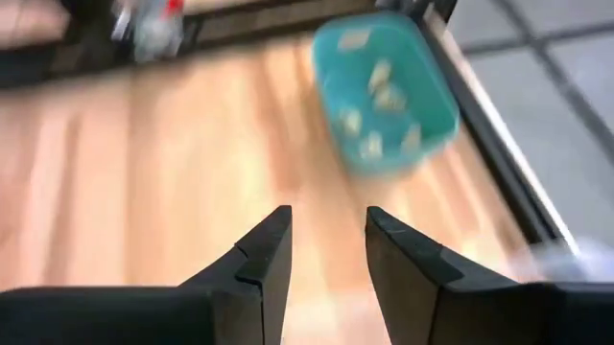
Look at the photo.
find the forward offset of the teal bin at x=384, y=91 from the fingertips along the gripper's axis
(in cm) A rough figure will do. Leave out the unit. 25
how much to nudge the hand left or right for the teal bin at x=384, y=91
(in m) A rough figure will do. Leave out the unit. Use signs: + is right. 0.08
